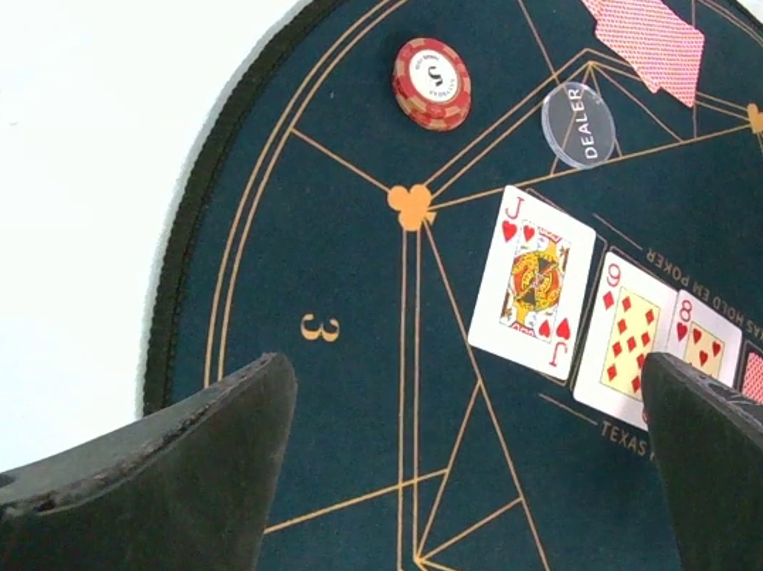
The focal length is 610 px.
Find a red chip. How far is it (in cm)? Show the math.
Pixel: (430, 78)
Edges: (432, 40), (432, 129)
Size in the image = 129 - 40 = 89 px
True size ~ 4.4 cm
Distance from the camera = focal length * true size / size in the image = 610 * 4.4 / 89 = 30.2 cm
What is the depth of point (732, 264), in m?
0.405
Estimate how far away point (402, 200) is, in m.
0.285
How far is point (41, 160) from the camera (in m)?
0.215
